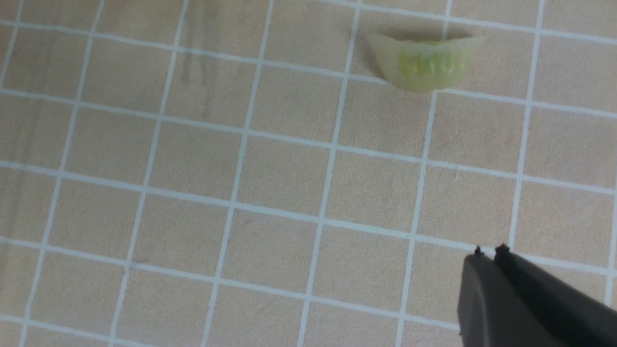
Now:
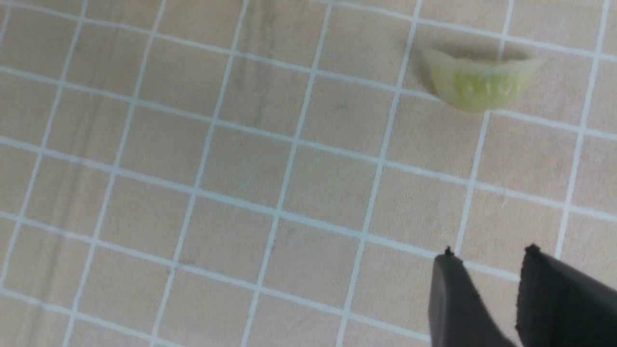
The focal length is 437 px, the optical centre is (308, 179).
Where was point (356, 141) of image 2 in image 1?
[308, 128]
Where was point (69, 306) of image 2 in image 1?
[21, 315]
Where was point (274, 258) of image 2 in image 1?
[231, 251]
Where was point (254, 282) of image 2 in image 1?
[212, 275]
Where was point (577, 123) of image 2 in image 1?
[524, 96]
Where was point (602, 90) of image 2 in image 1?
[544, 62]
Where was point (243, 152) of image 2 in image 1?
[193, 146]
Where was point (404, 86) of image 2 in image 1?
[352, 71]
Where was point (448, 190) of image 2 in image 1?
[401, 170]
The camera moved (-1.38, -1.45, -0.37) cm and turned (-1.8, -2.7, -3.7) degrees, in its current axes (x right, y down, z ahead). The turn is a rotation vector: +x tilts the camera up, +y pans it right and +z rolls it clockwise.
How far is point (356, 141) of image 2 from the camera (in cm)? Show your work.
Match in image 1: (308, 128)
Lens distortion: small
Without the rotation = (308, 128) rotated by (1.8, 2.7, 3.7) degrees = (332, 115)
Shift in y = 115 − 141 = -26 px
Pixels from centre = 115 − 179 = -64 px
Depth = (focal length × move down − pixels from centre × move ahead) / shift = (437 × (-1.45) − (-64) × (-0.37)) / (-26) = (-633.65 − 23.68) / (-26) = -657.33 / (-26) = 25.3 cm
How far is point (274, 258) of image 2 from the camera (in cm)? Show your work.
Match in image 1: (231, 251)
Lens distortion: small
Without the rotation = (231, 251) rotated by (1.8, 2.7, 3.7) degrees = (248, 232)
Shift in x = 248 − 274 = -26 px
Pixels from centre = 248 − 308 = -60 px
Depth = (focal length × move right − pixels from centre × move ahead) / shift = (437 × (-1.38) − (-60) × (-0.37)) / (-26) = (-603.06 − 22.2) / (-26) = -625.26 / (-26) = 24.0 cm
